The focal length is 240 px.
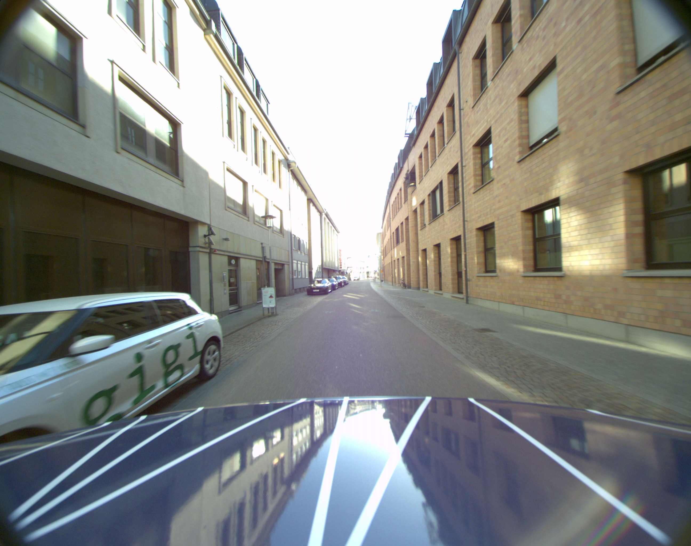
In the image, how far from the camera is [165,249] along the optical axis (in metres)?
8.27

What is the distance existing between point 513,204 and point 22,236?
1261 centimetres

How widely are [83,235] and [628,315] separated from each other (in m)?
12.1

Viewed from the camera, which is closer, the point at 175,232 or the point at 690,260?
the point at 690,260

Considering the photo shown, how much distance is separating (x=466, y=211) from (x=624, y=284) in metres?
7.55

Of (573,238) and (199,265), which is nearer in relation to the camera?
(573,238)

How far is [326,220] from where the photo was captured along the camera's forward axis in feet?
137

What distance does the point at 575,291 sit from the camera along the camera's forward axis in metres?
6.02

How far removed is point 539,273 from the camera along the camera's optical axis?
767cm

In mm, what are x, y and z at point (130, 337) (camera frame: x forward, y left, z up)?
(3010, 2684, -761)

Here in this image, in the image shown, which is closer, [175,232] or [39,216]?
[39,216]

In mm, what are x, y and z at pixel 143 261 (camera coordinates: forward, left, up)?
(7416, 6215, 420)

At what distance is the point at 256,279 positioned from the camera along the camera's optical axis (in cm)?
1430

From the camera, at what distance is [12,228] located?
461cm

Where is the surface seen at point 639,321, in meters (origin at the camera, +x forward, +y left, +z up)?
(4.70, -5.68, -0.88)

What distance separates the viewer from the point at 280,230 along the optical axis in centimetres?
1961

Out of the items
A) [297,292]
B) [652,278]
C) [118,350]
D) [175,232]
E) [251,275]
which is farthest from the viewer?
[297,292]

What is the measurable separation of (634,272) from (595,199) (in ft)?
5.73

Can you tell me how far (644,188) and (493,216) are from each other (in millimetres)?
4633

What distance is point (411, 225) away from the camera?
22.5 m

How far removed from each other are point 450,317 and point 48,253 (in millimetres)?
11428

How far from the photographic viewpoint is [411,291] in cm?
2195

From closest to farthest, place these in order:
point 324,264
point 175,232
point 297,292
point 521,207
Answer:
1. point 521,207
2. point 175,232
3. point 297,292
4. point 324,264
